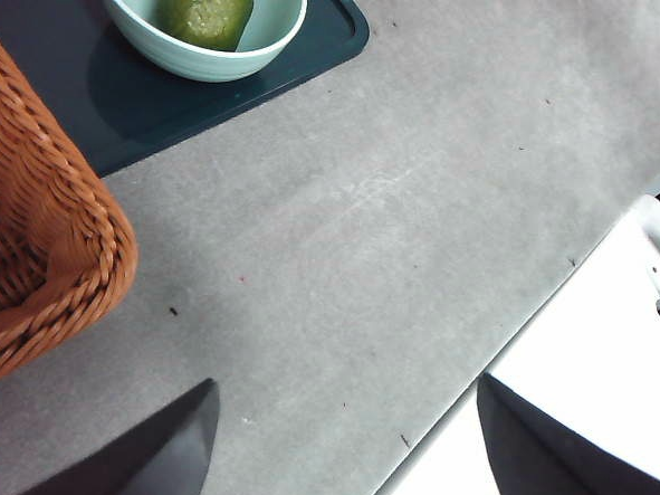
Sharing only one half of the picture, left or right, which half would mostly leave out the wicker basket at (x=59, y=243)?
right
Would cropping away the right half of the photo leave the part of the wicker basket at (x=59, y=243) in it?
yes
